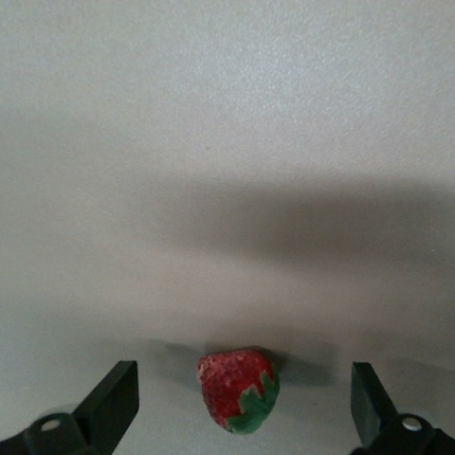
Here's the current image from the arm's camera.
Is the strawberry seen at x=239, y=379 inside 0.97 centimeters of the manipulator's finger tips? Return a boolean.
False

